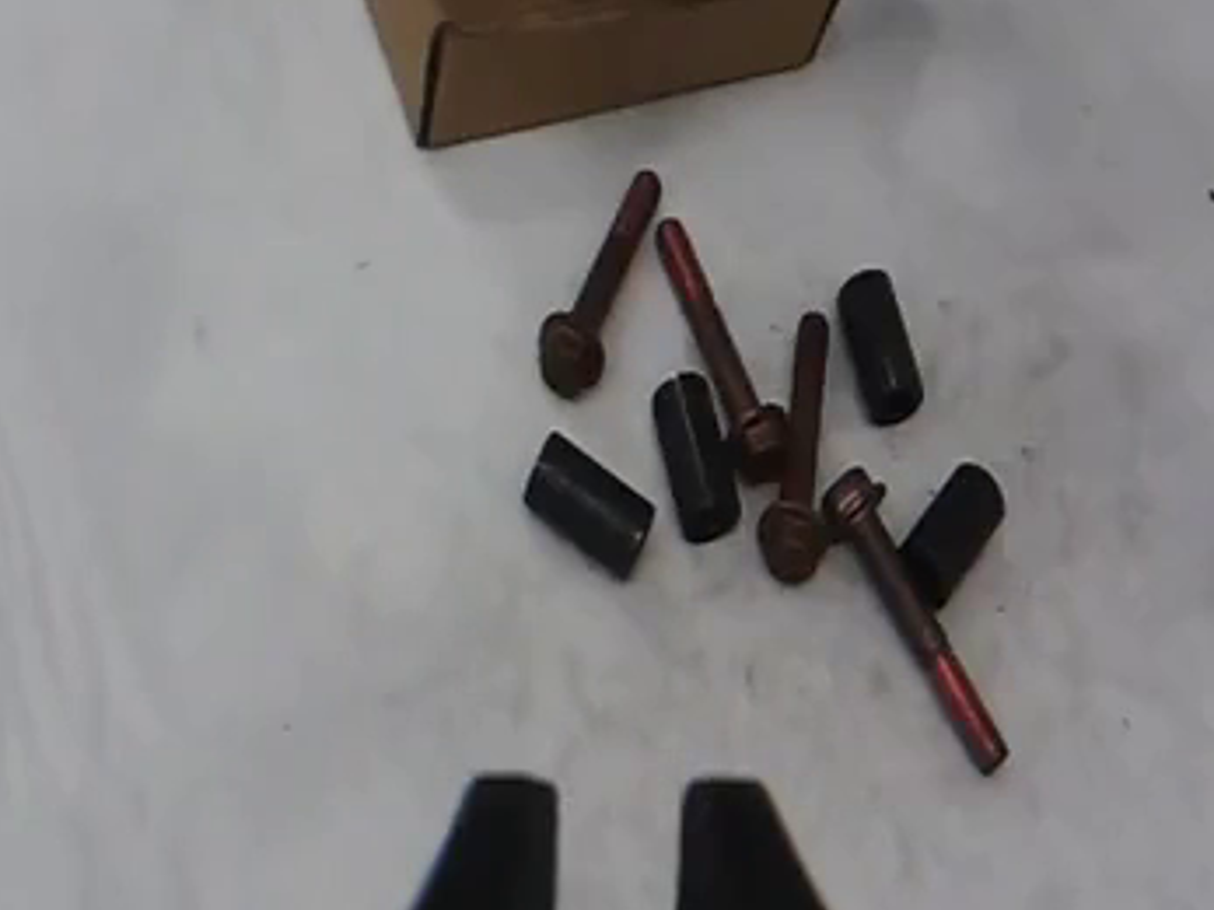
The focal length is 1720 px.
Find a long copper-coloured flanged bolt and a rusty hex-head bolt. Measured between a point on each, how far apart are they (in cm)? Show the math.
Long copper-coloured flanged bolt: pixel (855, 502), depth ≈ 40.6 cm
Rusty hex-head bolt: pixel (575, 362), depth ≈ 41.0 cm
Offset in the image plane ≈ 7.4 cm
Depth offset = 41.0 - 40.6 = 0.4 cm
Distance = √(offset in the image plane² + depth offset²) = √(7.4² + 0.4²) = 7.4 cm
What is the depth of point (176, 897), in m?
0.341
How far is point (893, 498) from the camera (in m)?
0.429
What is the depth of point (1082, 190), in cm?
50.4
